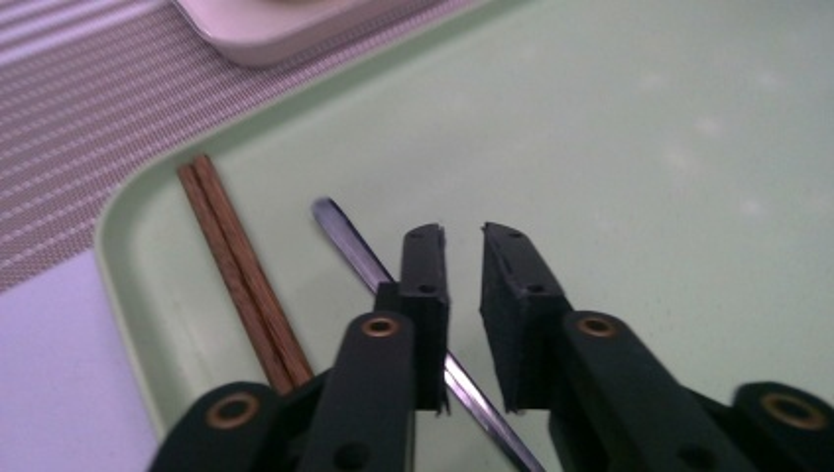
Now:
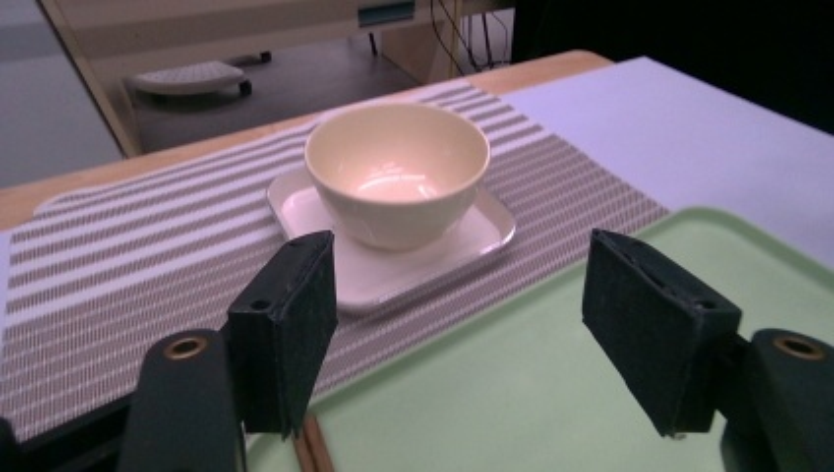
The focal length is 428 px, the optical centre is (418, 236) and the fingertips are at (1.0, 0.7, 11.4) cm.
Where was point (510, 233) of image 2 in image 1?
out of view
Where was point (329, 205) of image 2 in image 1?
out of view
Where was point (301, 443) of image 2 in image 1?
[188, 176]
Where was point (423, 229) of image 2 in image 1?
out of view
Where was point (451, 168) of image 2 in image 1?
out of view
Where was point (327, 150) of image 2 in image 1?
out of view
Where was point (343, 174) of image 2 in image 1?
out of view
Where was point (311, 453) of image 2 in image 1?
[201, 187]
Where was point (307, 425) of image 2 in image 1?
[198, 163]
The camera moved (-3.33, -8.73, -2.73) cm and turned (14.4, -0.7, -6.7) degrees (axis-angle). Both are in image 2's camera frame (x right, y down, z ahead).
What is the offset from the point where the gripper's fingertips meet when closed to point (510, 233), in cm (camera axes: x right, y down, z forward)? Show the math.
In image 1: out of view, so can't triangulate
Estimated depth ~ 29.6 cm
Right of the camera = (x - centre x) * depth / focal length = (510 - 418) * 29.6 / 428 = 6.4 cm
Down from the camera = (y - centre y) * depth / focal length = (233 - 236) * 29.6 / 428 = -0.2 cm
Offset = (right, down, depth) - fingertips = (6.4, -0.2, 29.6) - (1.0, 0.7, 11.4) = (5.4, -0.9, 18.2) cm
Between the fingers? no
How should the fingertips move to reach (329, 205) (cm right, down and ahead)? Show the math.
In image 1: out of view, so can't triangulate
Estimated depth ~ 26.5 cm
Right of the camera = (x - centre x) * depth / focal length = (329 - 418) * 26.5 / 428 = -5.5 cm
Down from the camera = (y - centre y) * depth / focal length = (205 - 236) * 26.5 / 428 = -1.9 cm
Offset = (right, down, depth) - fingertips = (-5.5, -1.9, 26.5) - (1.0, 0.7, 11.4) = (-6.5, -2.6, 15.1) cm
Between the fingers? no
